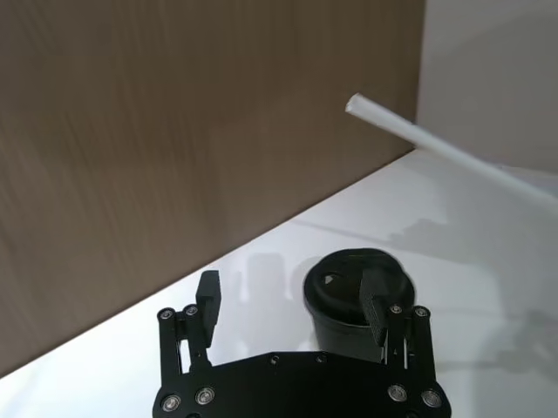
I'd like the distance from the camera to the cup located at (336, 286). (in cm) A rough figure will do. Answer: 26 cm, roughly.
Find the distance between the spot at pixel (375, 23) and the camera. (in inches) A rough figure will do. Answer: The camera is 21 in from the spot at pixel (375, 23).
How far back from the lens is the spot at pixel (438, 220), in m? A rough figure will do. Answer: 0.50 m or so.
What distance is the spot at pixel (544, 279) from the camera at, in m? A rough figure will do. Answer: Around 0.37 m.
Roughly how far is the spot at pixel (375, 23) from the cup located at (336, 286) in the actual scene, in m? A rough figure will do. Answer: That's roughly 0.46 m.
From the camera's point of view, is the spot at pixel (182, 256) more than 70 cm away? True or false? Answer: false
